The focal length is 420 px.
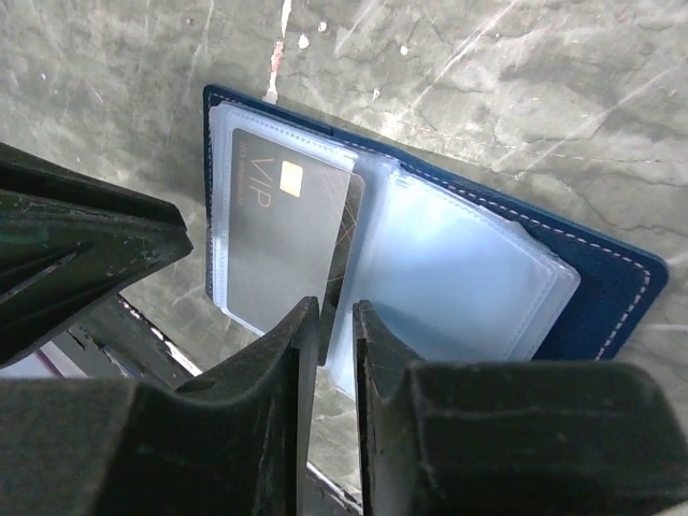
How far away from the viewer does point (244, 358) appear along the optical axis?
0.295 ft

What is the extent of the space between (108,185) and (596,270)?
0.171m

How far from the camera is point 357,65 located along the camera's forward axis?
0.129m

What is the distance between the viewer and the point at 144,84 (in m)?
0.184

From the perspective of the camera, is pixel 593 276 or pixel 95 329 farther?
pixel 95 329

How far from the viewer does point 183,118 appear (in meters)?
0.179

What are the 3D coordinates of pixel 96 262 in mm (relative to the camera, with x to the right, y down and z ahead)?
(-89, 3, 145)

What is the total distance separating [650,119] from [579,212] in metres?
0.027

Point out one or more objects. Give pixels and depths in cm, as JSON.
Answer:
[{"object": "card holder", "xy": [602, 291], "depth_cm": 11.2}]

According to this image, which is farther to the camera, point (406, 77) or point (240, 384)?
point (406, 77)

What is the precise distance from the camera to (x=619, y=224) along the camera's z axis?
108 mm

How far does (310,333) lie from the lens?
0.363 feet

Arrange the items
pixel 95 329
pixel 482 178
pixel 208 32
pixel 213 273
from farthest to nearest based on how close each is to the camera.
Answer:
1. pixel 95 329
2. pixel 213 273
3. pixel 208 32
4. pixel 482 178

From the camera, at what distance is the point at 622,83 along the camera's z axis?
0.097 meters

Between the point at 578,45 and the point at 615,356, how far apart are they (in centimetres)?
8.4

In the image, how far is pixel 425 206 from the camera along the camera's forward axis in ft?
0.408

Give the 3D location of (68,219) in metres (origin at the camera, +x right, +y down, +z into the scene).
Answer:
(-0.090, -0.011, 0.133)

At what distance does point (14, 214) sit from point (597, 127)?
16.1cm
